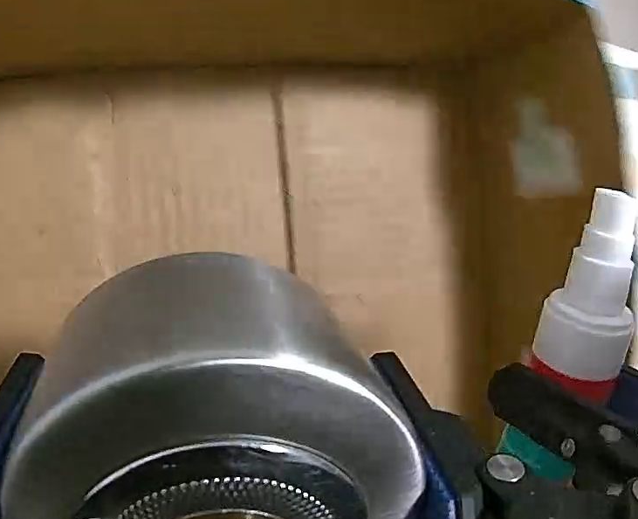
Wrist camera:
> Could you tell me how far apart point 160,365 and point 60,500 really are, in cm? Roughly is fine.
around 3 cm
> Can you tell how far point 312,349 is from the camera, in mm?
around 81 mm
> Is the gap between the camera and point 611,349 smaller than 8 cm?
no
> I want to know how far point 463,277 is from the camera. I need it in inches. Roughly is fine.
around 12 in
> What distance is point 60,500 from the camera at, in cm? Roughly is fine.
around 7 cm
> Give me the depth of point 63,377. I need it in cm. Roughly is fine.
around 8 cm
